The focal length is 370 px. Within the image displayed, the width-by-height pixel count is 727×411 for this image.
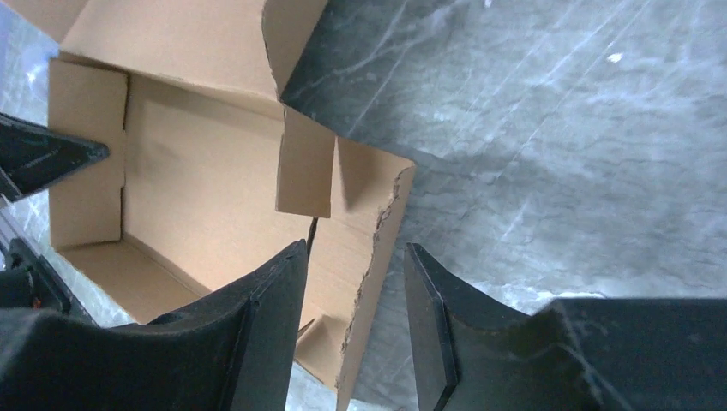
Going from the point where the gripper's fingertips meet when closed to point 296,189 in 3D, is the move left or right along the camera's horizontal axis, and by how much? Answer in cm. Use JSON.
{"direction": "left", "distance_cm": 3.8}

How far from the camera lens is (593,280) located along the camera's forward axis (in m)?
0.191

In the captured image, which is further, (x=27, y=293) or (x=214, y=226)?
(x=27, y=293)

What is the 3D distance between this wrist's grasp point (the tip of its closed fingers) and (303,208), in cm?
8.9

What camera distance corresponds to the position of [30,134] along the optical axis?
313 millimetres

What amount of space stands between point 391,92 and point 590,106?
4.64 inches

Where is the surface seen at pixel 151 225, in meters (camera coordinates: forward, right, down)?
(0.378, -0.224, 0.022)

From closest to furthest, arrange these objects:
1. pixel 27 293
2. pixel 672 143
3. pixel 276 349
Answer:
pixel 276 349 < pixel 672 143 < pixel 27 293

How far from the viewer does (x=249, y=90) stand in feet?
0.692

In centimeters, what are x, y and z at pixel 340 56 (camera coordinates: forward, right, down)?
(26.9, -2.1, -10.7)

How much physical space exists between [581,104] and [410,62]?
0.345ft

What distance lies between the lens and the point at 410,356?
0.803ft

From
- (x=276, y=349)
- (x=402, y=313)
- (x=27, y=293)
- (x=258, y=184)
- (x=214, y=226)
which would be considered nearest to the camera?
(x=276, y=349)

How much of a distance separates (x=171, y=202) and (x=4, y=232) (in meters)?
0.505

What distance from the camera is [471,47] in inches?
8.71

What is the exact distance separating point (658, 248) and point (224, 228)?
12.02 inches

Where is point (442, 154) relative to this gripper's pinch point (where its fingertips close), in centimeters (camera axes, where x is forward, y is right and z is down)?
(8.2, 5.1, -4.9)

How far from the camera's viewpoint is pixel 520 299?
0.209 meters

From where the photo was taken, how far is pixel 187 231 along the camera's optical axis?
0.350 m

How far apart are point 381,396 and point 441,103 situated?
0.201 m

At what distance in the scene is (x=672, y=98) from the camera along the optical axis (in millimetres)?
174

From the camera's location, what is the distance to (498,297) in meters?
0.215

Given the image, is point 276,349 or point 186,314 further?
point 276,349

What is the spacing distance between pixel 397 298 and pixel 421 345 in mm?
146

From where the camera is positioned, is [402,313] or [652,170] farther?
[402,313]

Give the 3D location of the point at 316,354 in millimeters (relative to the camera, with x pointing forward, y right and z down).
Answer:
(277, -40, 113)

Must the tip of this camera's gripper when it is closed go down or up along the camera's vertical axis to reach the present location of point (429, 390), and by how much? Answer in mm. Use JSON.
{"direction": "down", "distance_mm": 28}
